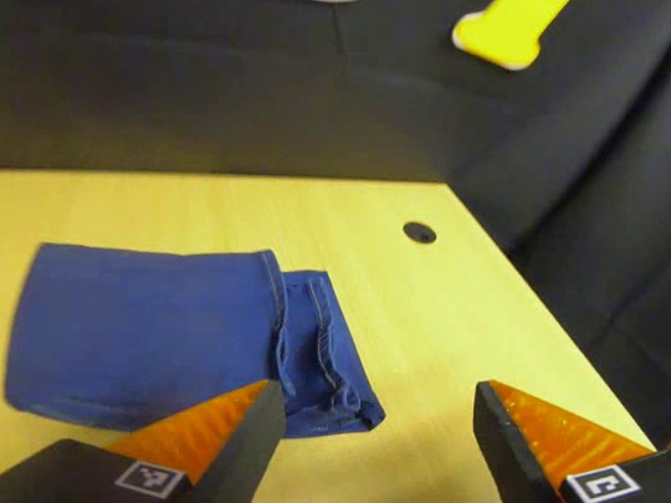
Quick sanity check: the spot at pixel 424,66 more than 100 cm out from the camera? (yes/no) No.
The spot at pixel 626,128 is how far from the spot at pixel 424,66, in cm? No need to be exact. About 44 cm.
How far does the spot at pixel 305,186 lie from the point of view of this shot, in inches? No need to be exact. About 23 in.
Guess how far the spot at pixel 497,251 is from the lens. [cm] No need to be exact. About 62 cm.
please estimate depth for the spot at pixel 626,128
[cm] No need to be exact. About 55 cm.
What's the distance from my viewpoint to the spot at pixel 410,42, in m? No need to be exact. About 0.38 m.
